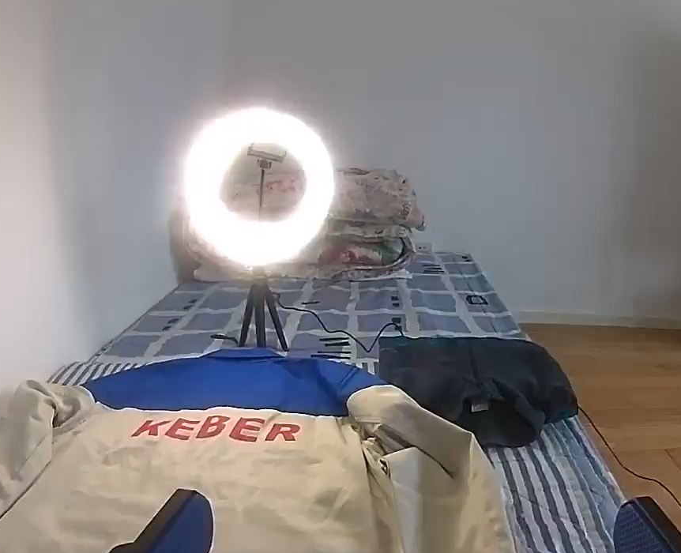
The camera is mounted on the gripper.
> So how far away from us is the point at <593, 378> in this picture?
Approx. 147.9 cm
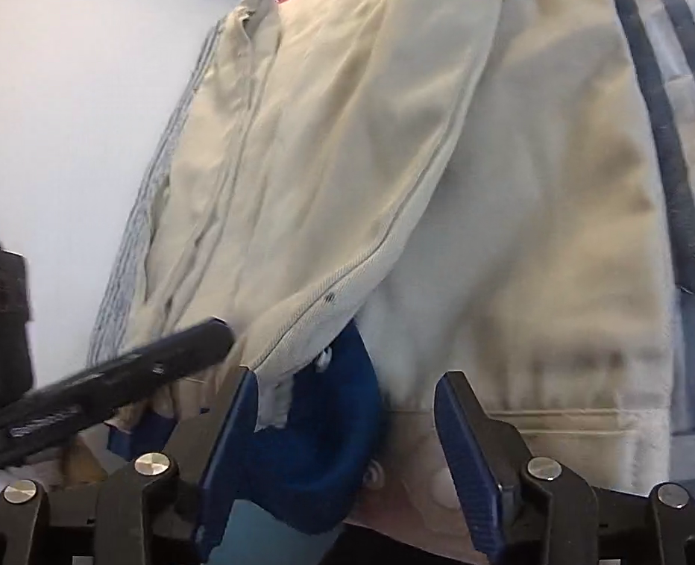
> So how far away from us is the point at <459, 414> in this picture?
Approx. 9.8 cm
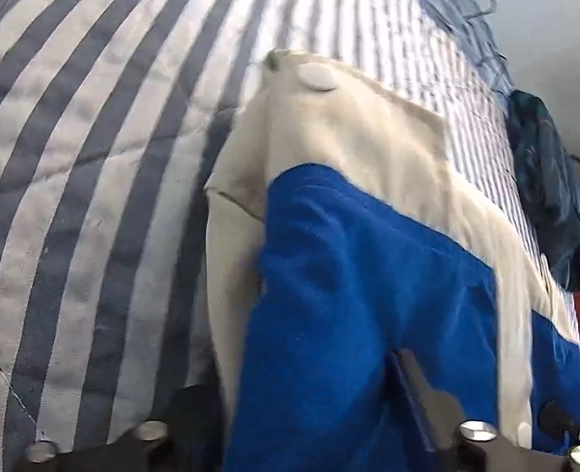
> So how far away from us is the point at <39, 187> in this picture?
Approx. 10.7 cm
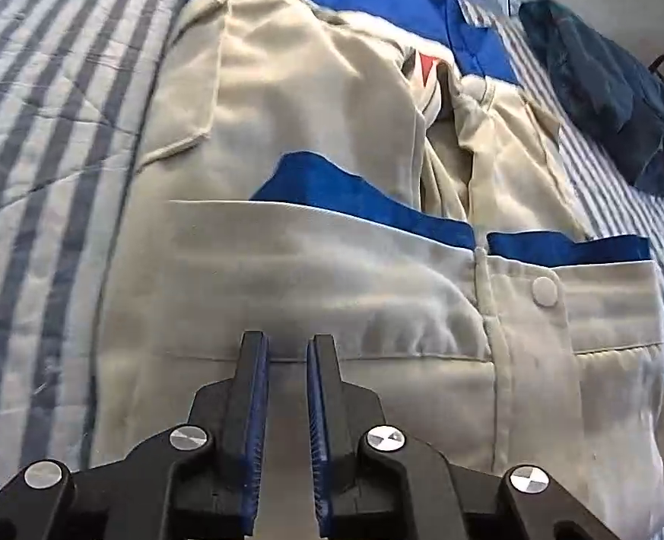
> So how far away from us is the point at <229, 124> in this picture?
Approx. 19.6 cm
